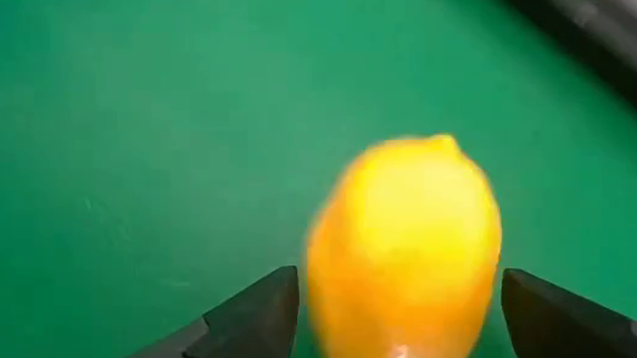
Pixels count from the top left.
Operator: Fingertips to the yellow lemon at (404,241), what's the distance?
Robot: The gap between the jaw tips and the yellow lemon at (404,241) is about 1.0in.
